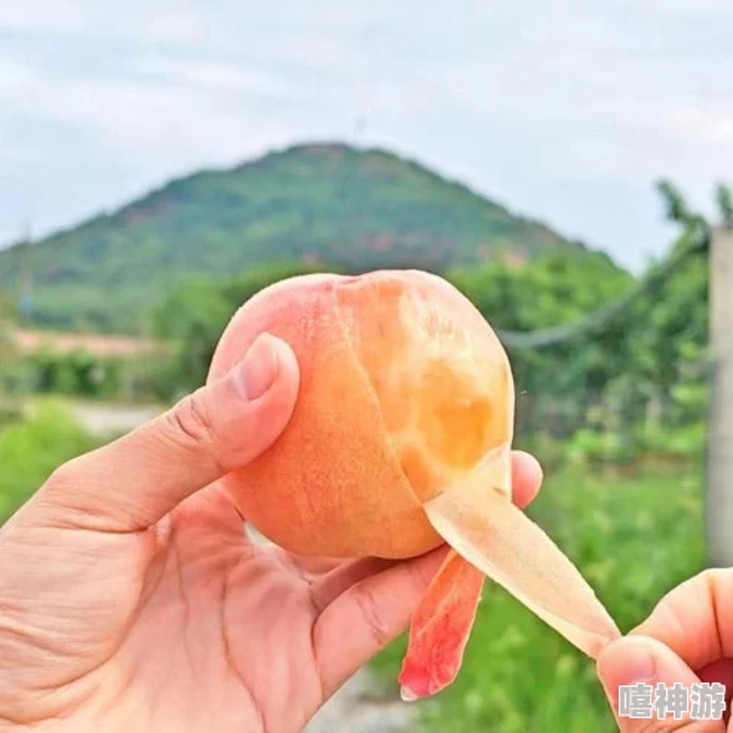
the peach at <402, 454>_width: 8 centimeters
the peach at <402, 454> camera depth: 51 centimeters
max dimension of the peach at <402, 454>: 12 centimeters
